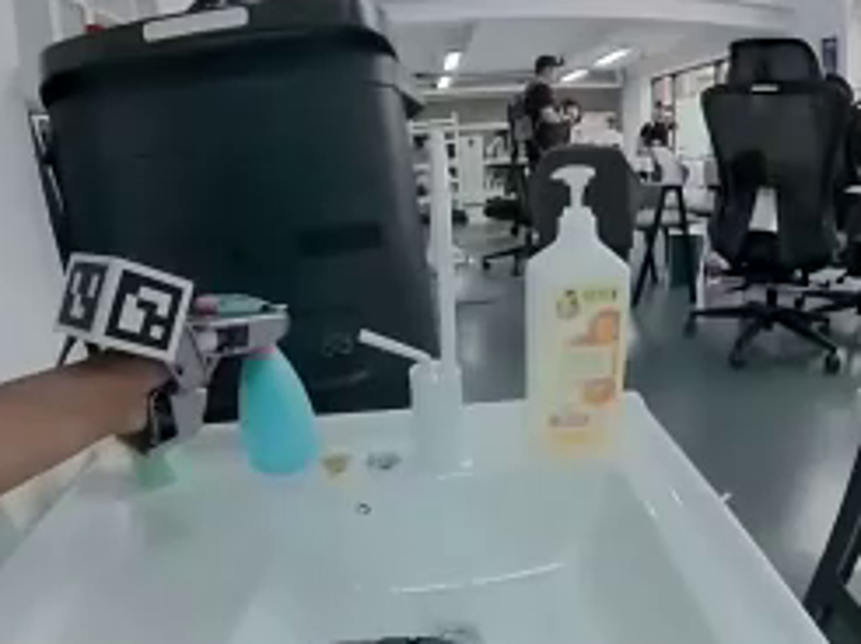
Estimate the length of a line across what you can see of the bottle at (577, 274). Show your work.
Real size ~ 29.6 cm
Opposite edges: (577, 169), (577, 453)
Size in pixels = 453 - 169 = 284 px
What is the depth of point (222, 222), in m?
0.706
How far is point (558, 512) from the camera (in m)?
0.549
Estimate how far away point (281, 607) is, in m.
0.494
